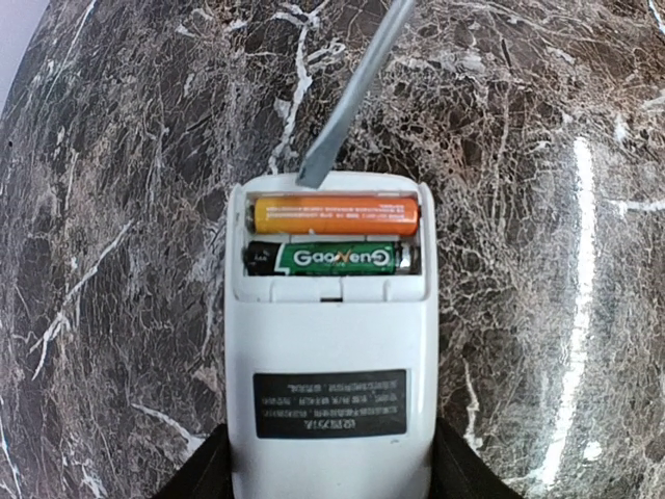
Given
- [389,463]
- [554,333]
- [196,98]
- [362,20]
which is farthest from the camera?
[196,98]

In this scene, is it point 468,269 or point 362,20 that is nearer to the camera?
point 468,269

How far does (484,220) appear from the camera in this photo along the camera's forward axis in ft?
0.451

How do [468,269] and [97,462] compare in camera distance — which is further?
[97,462]

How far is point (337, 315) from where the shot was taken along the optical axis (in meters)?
0.083

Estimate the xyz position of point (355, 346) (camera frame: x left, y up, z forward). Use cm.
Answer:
(-0.8, -2.3, 8.2)

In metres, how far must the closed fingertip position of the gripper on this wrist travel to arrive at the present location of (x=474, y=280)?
0.084

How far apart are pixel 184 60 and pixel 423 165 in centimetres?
15.9

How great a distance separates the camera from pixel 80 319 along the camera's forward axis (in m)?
0.190

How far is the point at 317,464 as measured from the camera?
7.7 centimetres

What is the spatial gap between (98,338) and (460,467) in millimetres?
207

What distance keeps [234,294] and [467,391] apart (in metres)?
0.105

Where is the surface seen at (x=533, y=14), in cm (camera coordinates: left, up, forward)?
(-11.1, 12.5, 13.7)

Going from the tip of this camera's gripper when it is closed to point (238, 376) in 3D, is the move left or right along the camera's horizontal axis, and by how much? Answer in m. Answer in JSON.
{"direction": "left", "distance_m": 0.023}

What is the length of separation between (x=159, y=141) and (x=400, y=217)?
0.523 ft

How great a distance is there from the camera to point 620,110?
122 mm

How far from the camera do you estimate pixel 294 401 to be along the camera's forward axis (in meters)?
0.080

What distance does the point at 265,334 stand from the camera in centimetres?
8.3

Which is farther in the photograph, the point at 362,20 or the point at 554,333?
the point at 362,20

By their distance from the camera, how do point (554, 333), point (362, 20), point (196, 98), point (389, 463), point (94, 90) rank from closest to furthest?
point (389, 463) → point (554, 333) → point (362, 20) → point (196, 98) → point (94, 90)

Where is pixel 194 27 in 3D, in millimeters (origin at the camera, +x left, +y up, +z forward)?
(84, 145, 191)

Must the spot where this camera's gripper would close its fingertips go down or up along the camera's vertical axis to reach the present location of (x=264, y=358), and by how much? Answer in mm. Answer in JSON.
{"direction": "up", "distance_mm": 28}

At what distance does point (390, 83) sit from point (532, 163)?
0.075 m

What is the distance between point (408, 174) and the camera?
148 mm

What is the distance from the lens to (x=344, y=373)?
0.265 feet

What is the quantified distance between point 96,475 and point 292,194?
0.245 m

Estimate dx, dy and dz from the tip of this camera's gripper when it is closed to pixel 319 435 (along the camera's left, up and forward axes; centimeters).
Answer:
(0.4, 1.0, -1.4)
